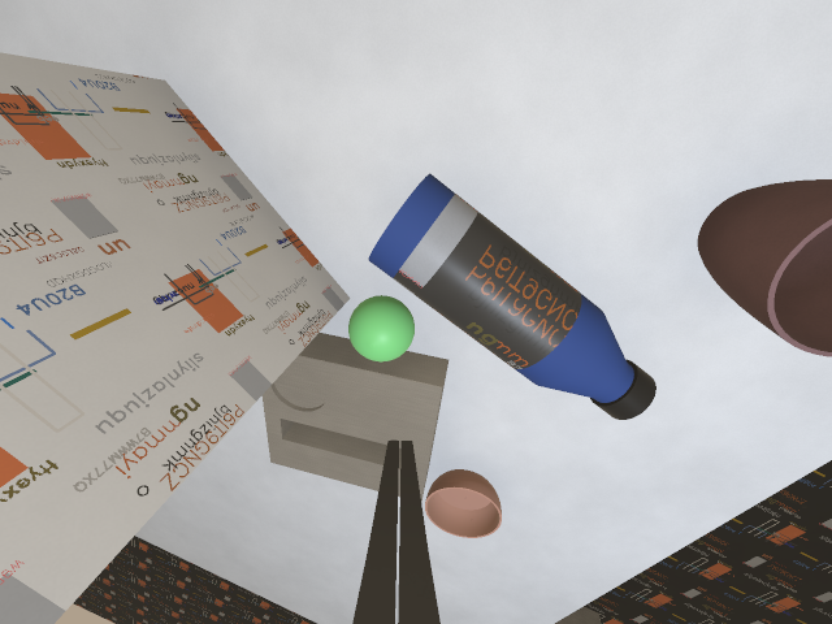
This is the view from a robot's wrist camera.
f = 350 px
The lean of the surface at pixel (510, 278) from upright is 52 degrees.
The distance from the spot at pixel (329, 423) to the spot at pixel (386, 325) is 10 cm.
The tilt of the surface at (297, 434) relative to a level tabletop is 89 degrees.
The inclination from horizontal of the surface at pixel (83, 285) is 90 degrees.
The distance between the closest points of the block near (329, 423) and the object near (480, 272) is 4 cm.
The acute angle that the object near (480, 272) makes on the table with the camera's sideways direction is 35 degrees.
